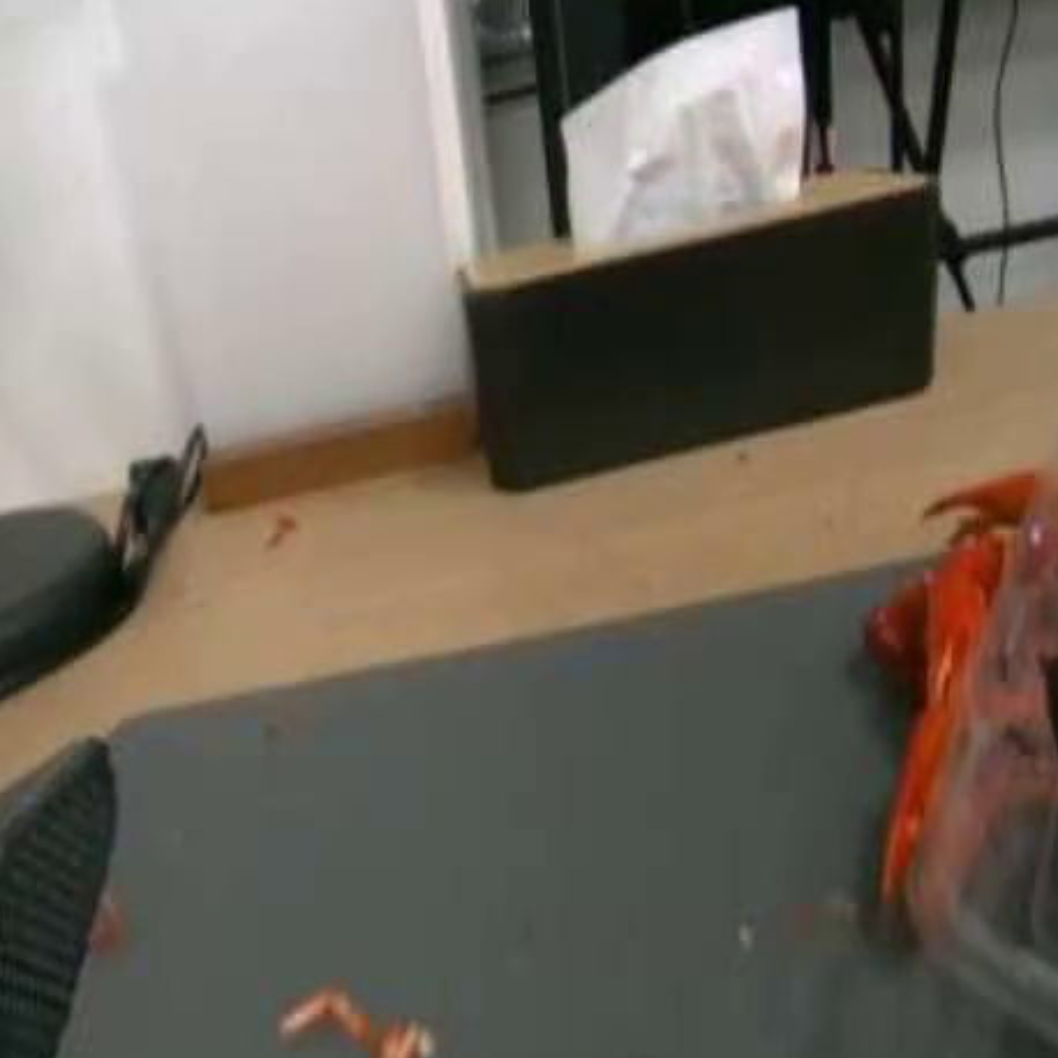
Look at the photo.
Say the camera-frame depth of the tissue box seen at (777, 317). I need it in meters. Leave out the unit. 0.539
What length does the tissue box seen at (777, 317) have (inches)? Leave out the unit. 8.9
